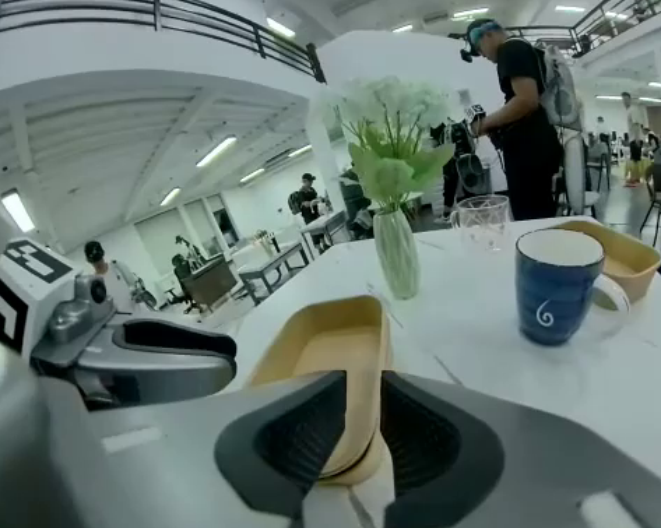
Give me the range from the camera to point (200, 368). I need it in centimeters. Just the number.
11.8

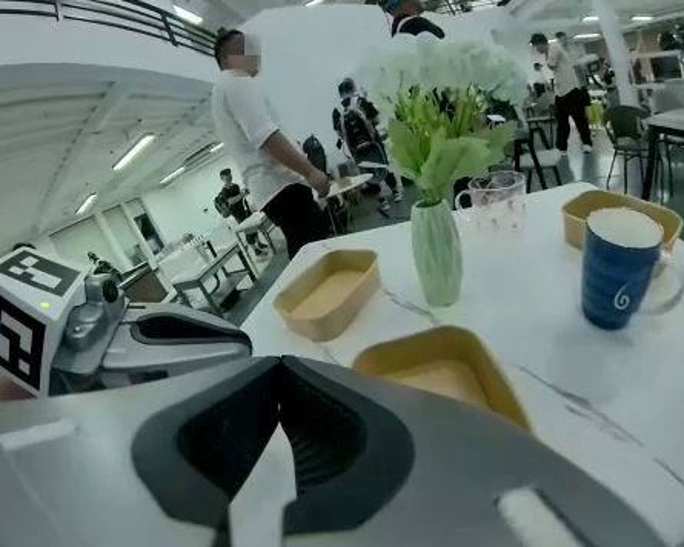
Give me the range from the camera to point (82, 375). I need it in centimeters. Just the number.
7.5

